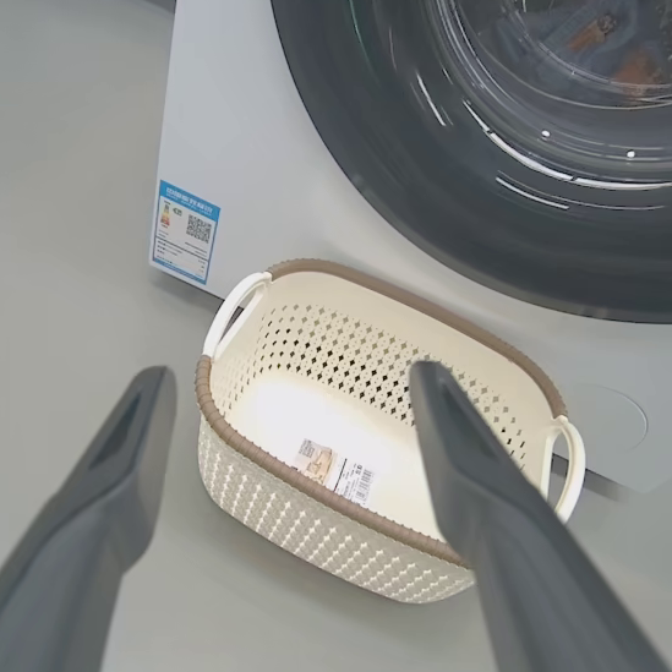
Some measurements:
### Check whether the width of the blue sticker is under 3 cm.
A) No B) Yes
A

